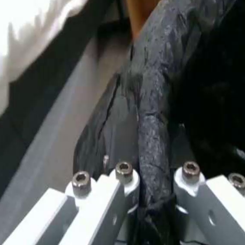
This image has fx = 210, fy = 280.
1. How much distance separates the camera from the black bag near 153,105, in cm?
about 11 cm
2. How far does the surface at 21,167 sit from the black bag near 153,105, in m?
about 0.39 m
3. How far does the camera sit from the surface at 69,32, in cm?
about 61 cm
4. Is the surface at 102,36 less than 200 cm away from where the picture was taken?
yes
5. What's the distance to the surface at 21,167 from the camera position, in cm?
about 42 cm
